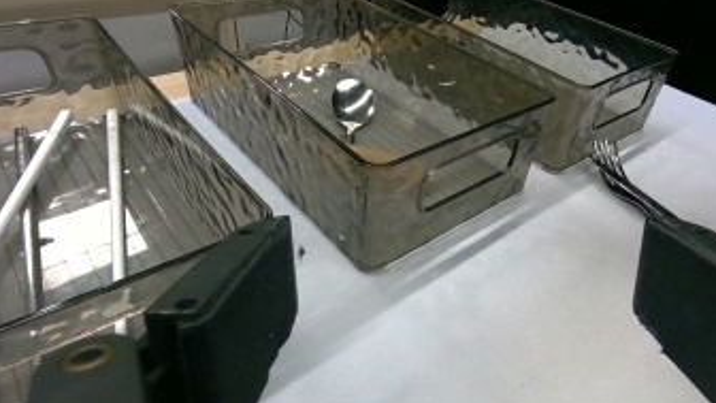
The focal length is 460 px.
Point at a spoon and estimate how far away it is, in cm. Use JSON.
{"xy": [352, 97], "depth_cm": 37.9}
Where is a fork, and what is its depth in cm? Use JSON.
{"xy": [629, 192], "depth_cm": 35.2}
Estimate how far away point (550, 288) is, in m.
0.276
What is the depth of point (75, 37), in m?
0.315
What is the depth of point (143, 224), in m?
0.272
